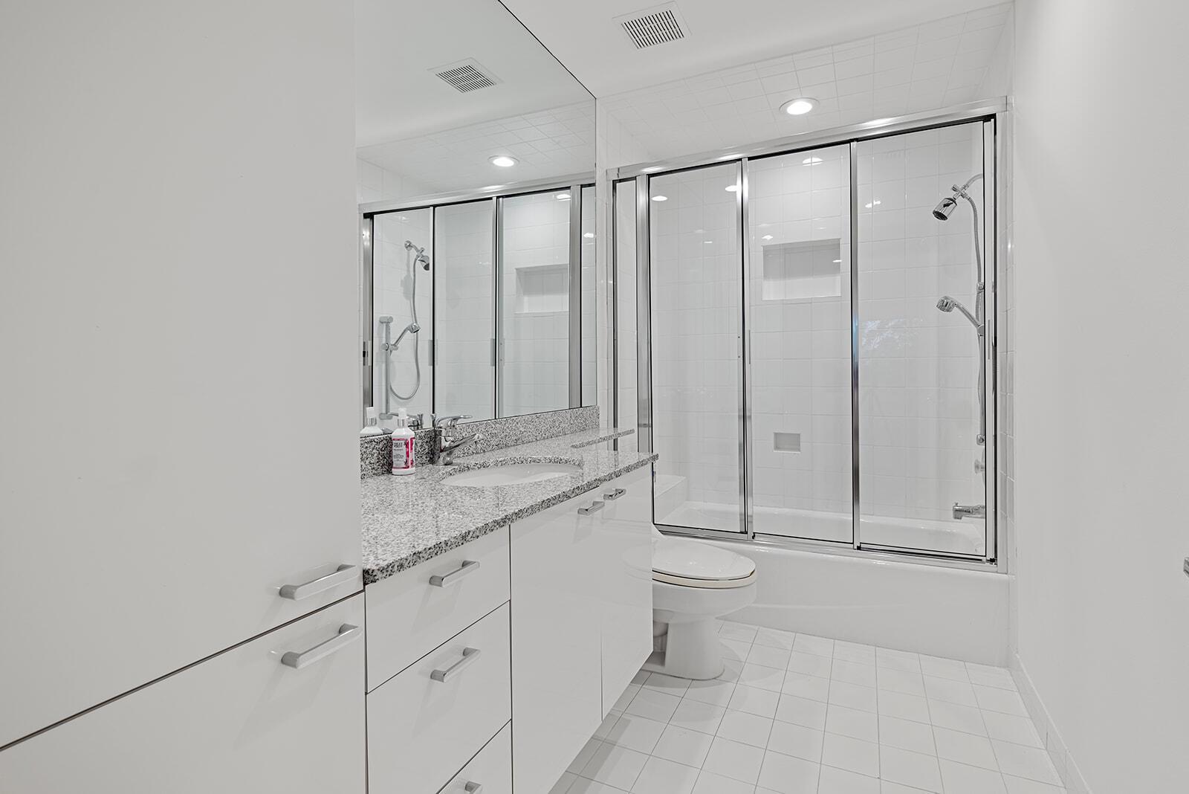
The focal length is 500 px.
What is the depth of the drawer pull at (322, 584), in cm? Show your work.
Endpoints: (279, 597), (357, 568)
Physical size ≈ 10.5 cm
Apparent size = sqrt((357 - 279)^2 + (597 - 568)^2) = 83 px
Distance = focal length * physical size / apparent size = 500 * 10.5 / 83 = 63.3 cm
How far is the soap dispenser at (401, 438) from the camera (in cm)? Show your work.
Endpoints: (402, 409), (403, 475)
Physical size ≈ 18.7 cm
Apparent size = sqrt((403 - 402)^2 + (475 - 409)^2) = 66 px
Distance = focal length * physical size / apparent size = 500 * 18.7 / 66 = 141.7 cm
